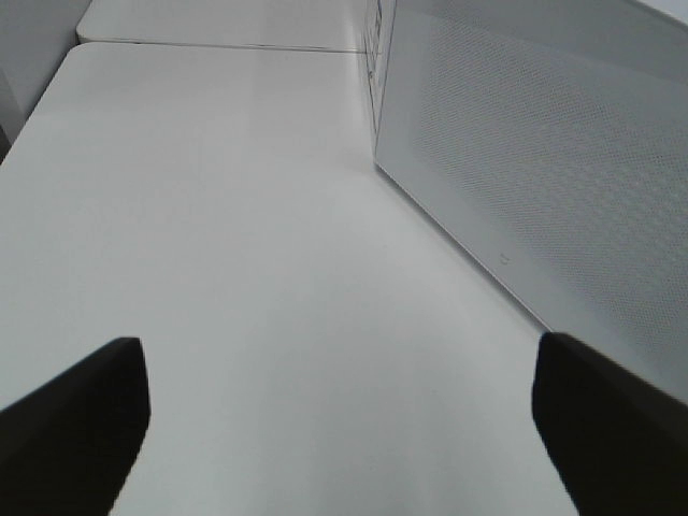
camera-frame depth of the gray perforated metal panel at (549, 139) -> Its depth is about 0.350 meters.
